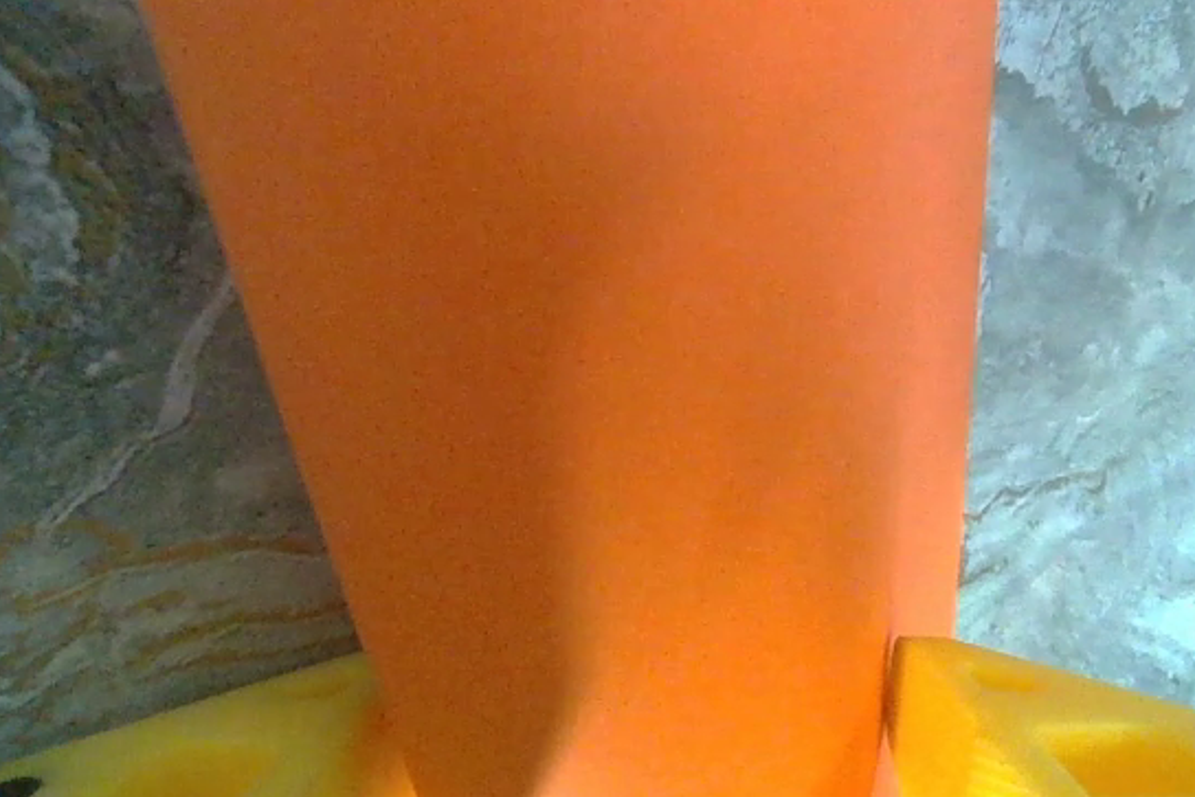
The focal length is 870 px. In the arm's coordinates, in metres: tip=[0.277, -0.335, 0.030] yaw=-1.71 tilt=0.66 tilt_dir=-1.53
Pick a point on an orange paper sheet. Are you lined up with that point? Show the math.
Orange paper sheet: at (587, 275)
Going straight down, the gripper lands at: (653, 687)
Error right in the image: about -0.005 m
Error up in the image: about 0.046 m
Image right, in the arm's axes = (cos(yaw), sin(yaw)) = (cos(-1.71), sin(-1.71)) = (-0.139, -0.990)
Image up, in the arm's axes = (-sin(yaw), cos(yaw)) = (0.990, -0.139)
Move = error right * image right + error up * image up = -0.005 * (-0.139, -0.990) + 0.046 * (0.990, -0.139) = (0.046, -0.001) m
New position = tip + move = (0.277, -0.335) + (0.046, -0.001) = (0.323, -0.336) m
Length of the move = sqrt(0.046^2 + (-0.001)^2) = 0.046 m
Lined up (within 0.02 m)? 0.046 >= 0.02, so no
